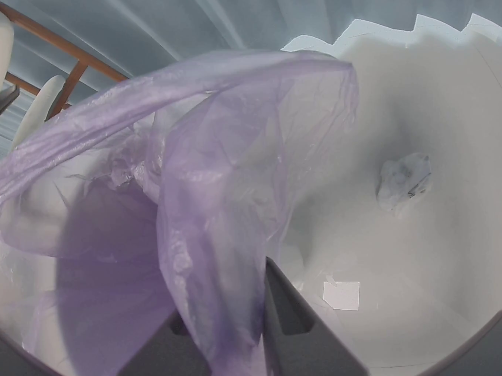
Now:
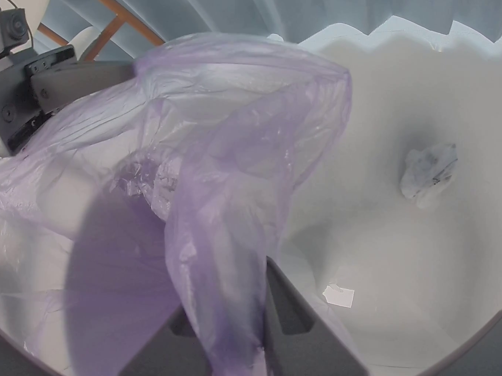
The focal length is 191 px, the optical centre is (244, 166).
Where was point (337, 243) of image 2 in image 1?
[323, 262]
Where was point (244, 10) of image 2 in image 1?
[206, 35]
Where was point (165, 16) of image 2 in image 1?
[128, 50]
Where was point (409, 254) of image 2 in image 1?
[393, 263]
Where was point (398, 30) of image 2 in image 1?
[361, 33]
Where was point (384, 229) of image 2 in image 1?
[367, 243]
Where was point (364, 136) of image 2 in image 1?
[337, 153]
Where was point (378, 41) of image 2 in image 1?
[342, 49]
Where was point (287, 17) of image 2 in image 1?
[249, 39]
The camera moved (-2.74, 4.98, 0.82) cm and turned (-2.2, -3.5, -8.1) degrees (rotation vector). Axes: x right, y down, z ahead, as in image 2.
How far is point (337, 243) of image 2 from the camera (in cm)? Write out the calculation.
In image 1: (323, 262)
Lens distortion: too large to triangulate
Depth ≈ 31.7 cm
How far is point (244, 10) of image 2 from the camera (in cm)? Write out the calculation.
In image 1: (206, 35)
Lens distortion: too large to triangulate
Depth ≈ 48.5 cm
